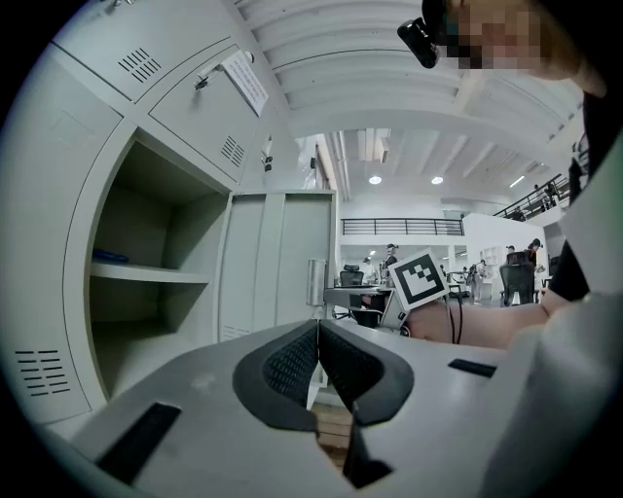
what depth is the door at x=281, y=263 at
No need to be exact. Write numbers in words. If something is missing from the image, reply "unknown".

thirty centimetres

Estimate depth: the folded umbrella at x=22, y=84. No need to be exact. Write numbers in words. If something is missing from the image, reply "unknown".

unknown

